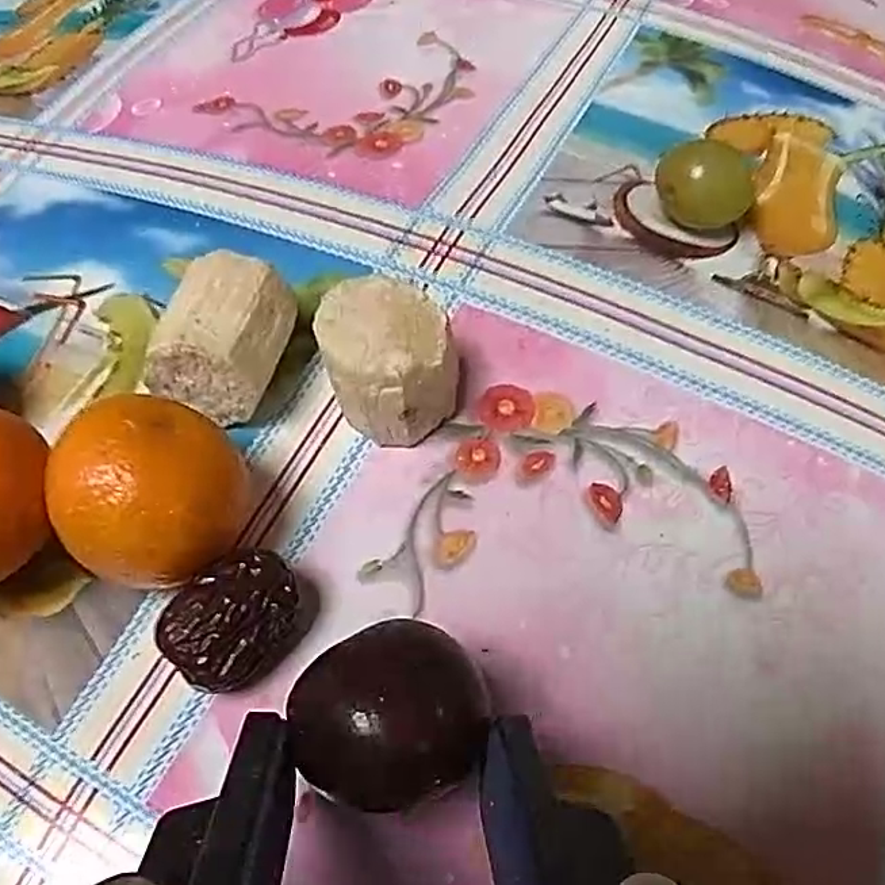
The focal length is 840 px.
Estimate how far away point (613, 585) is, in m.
0.153
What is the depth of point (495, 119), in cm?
22.0
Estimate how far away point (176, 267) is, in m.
0.199
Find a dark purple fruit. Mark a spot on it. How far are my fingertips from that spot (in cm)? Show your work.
Where the fingertips would meet: pixel (387, 754), depth ≈ 12.9 cm
Dark purple fruit: pixel (384, 715), depth ≈ 11.2 cm
Forward = object depth - fingertip depth = 11.2 - 12.9 = -1.7 cm
Right of the fingertips ≈ -0.1 cm
Down from the fingertips ≈ -1.1 cm
Total distance = √(forward² + right² + down²) = √((-1.7)² + (-0.1)² + (-1.1)²) = 2.0 cm
